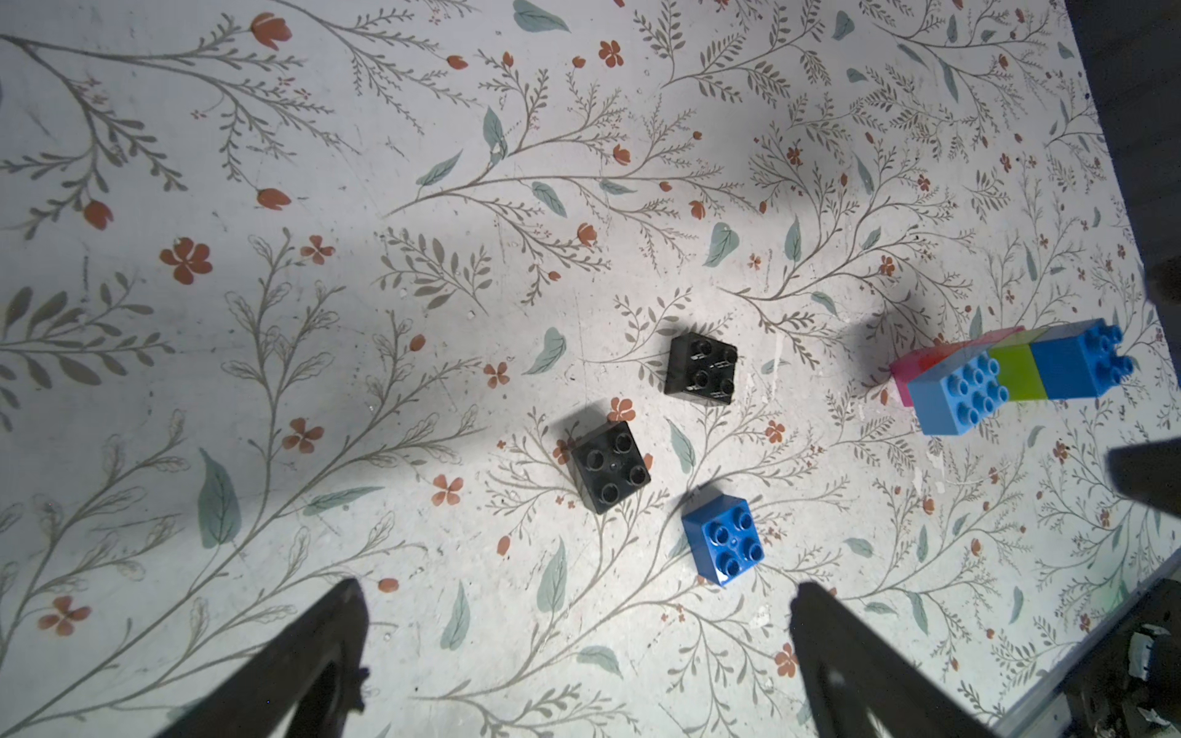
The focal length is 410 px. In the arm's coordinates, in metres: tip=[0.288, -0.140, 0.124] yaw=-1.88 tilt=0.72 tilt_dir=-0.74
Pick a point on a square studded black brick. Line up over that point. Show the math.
Square studded black brick: pixel (604, 454)
Where the gripper would land: (511, 524)
Error right in the image ≈ 0.039 m
Error up in the image ≈ 0.030 m
Image right, in the arm's axes = (cos(yaw), sin(yaw)) = (cos(-1.88), sin(-1.88)) = (-0.304, -0.953)
Image up, in the arm's axes = (-sin(yaw), cos(yaw)) = (0.953, -0.304)
Move = error right × image right + error up × image up = 0.039 × (-0.304, -0.953) + 0.030 × (0.953, -0.304) = (0.017, -0.046) m
Target = tip + move = (0.288, -0.140) + (0.017, -0.046) = (0.305, -0.186) m
Length of the move = √(0.017² + (-0.046)²) = 0.049 m
Lined up already (within 0.02 m)? 0.049 ≥ 0.02, so no
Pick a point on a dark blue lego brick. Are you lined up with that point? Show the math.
Dark blue lego brick: pixel (719, 526)
Where the gripper would land: (511, 524)
Error right in the image ≈ 0.101 m
Error up in the image ≈ -0.004 m
Image right, in the arm's axes = (cos(yaw), sin(yaw)) = (cos(-1.88), sin(-1.88)) = (-0.304, -0.953)
Image up, in the arm's axes = (-sin(yaw), cos(yaw)) = (0.953, -0.304)
Move = error right × image right + error up × image up = 0.101 × (-0.304, -0.953) + (-0.004) × (0.953, -0.304) = (-0.035, -0.095) m
Target = tip + move = (0.288, -0.140) + (-0.035, -0.095) = (0.253, -0.235) m
Length of the move = √((-0.035)² + (-0.095)²) = 0.101 m
Lined up (within 0.02 m)? 0.101 ≥ 0.02, so no
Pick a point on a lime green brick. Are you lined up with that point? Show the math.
Lime green brick: pixel (1018, 375)
Where the gripper would land: (511, 524)
Error right in the image ≈ 0.276 m
Error up in the image ≈ 0.070 m
Image right, in the arm's axes = (cos(yaw), sin(yaw)) = (cos(-1.88), sin(-1.88)) = (-0.304, -0.953)
Image up, in the arm's axes = (-sin(yaw), cos(yaw)) = (0.953, -0.304)
Move = error right × image right + error up × image up = 0.276 × (-0.304, -0.953) + 0.070 × (0.953, -0.304) = (-0.017, -0.284) m
Target = tip + move = (0.288, -0.140) + (-0.017, -0.284) = (0.271, -0.424) m
Length of the move = √((-0.017)² + (-0.284)²) = 0.285 m
Lined up (within 0.02 m)? 0.285 ≥ 0.02, so no
